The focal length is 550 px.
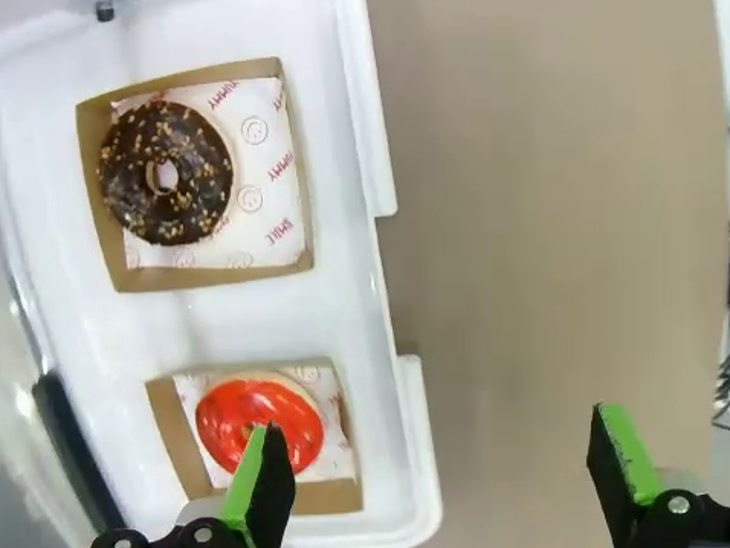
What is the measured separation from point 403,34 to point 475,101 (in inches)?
2.45

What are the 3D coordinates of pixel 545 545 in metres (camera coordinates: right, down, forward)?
(0.164, 0.252, 0.452)

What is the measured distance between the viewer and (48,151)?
35.3 centimetres

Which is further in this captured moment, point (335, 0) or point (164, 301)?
point (164, 301)

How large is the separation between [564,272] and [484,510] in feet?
0.719

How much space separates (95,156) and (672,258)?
1.326 feet

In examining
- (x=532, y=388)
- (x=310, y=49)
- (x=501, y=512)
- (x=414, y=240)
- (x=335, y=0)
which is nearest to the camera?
(x=335, y=0)

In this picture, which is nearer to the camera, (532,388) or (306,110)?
(306,110)

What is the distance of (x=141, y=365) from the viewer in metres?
0.402

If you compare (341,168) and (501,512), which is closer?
(341,168)

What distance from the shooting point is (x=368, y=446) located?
0.412 m

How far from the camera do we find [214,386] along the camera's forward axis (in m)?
0.375

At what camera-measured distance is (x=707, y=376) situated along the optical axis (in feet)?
1.278

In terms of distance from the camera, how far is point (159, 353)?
15.64 inches

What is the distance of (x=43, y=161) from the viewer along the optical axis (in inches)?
14.02

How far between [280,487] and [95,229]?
309 millimetres

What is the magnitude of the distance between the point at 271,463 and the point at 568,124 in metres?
0.296

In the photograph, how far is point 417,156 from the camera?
0.348 metres

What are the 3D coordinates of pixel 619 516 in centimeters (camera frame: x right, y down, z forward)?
(5.3, 5.2, 10.1)

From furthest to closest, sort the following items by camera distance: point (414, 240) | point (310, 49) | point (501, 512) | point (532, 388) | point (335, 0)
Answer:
point (501, 512) > point (532, 388) > point (414, 240) > point (310, 49) > point (335, 0)

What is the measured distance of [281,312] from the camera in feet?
1.247

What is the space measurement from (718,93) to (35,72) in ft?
1.597

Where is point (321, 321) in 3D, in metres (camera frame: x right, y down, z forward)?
(-0.030, 0.033, 0.381)
